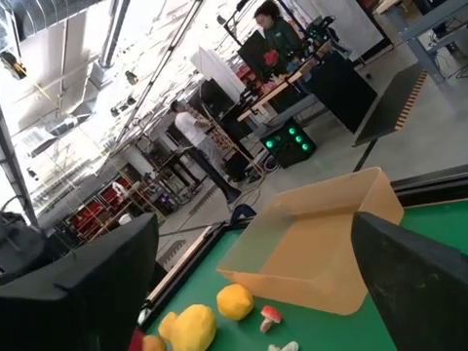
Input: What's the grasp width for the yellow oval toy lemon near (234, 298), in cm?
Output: 5.3
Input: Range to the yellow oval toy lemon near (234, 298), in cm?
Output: 47.9
